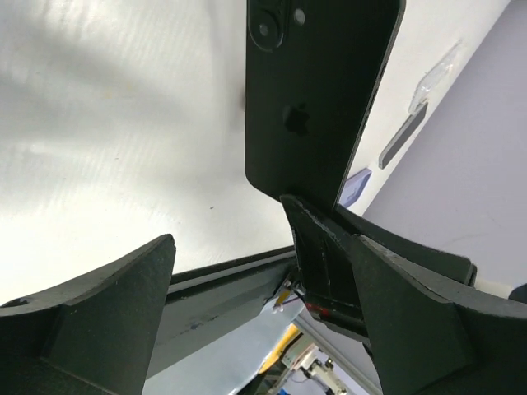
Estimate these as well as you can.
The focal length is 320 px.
Measured from the fingertips, the dark phone @ (317, 53) is 87 millimetres away.
